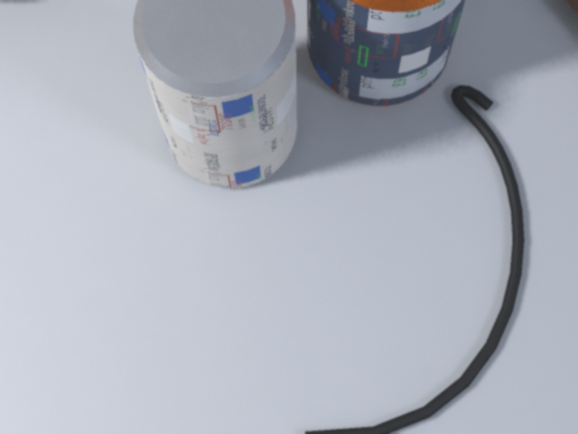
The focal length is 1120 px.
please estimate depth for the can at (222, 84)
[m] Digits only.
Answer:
0.443
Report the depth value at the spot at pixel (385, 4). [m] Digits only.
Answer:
0.468
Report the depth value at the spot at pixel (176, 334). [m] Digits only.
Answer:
0.537
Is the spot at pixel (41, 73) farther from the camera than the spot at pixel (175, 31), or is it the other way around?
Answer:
spot at pixel (41, 73)
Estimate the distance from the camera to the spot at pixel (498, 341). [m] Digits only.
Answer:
0.529
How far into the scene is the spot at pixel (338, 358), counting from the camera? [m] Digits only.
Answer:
0.533
